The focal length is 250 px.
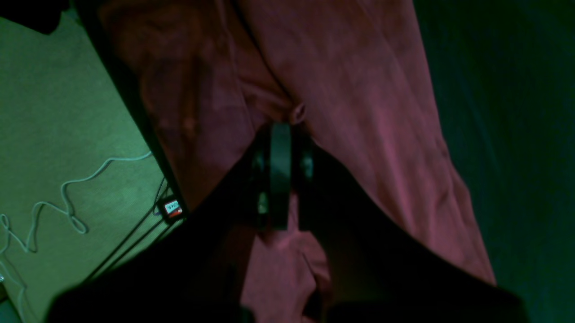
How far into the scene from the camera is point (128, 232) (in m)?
1.01

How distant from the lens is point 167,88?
15.9 centimetres

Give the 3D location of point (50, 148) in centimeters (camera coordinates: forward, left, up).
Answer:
(95.1, 93.2, 5.1)

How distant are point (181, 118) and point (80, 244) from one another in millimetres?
1235

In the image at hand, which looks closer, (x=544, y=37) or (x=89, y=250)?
(x=544, y=37)

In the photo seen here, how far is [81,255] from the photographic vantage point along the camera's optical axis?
3.392ft

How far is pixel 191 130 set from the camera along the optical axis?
6.63 inches

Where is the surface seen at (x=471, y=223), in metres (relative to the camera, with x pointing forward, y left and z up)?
(0.203, -0.152, -0.051)

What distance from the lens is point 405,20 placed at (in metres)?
0.17

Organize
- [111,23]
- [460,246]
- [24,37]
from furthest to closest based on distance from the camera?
[24,37] > [460,246] > [111,23]

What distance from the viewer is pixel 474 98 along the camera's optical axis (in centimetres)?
18.4

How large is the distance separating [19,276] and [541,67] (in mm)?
1709

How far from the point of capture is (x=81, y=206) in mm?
996

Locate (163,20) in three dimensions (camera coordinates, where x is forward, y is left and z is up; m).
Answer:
(0.151, 0.077, 0.087)

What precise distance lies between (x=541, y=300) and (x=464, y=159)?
158 millimetres

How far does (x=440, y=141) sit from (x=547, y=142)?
0.286ft

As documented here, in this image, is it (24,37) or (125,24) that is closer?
(125,24)

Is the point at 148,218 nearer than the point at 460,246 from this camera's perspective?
No

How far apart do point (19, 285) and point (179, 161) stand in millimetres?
1514

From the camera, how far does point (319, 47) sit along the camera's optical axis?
0.547 ft

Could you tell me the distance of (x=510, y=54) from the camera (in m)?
0.18

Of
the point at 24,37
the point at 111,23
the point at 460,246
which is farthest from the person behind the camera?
the point at 24,37

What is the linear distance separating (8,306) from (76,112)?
3.062 ft
